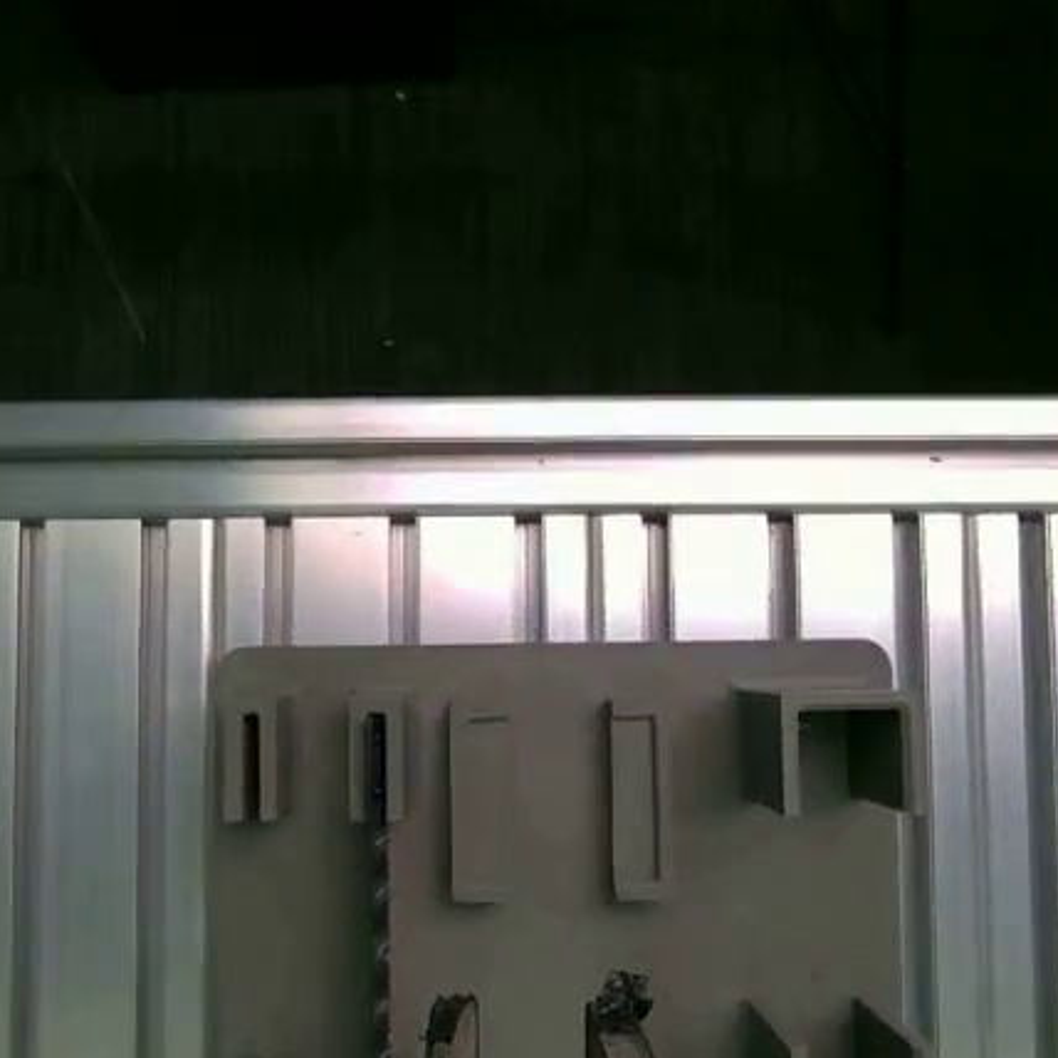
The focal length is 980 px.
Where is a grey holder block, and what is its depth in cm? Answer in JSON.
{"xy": [819, 742], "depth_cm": 29.8}
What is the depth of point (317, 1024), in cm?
29.5
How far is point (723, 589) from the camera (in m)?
0.307
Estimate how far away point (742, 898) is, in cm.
29.6
